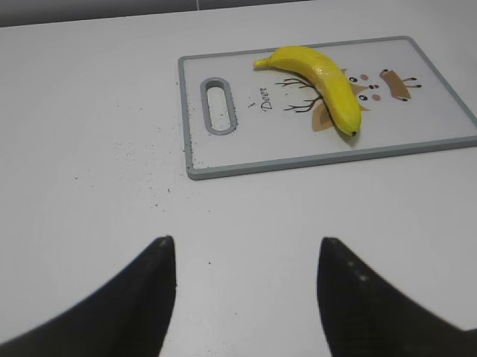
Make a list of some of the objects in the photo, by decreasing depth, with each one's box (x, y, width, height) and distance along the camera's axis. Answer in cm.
1. white cutting board: [179, 36, 298, 143], 46.5 cm
2. yellow banana: [253, 46, 108, 90], 42.7 cm

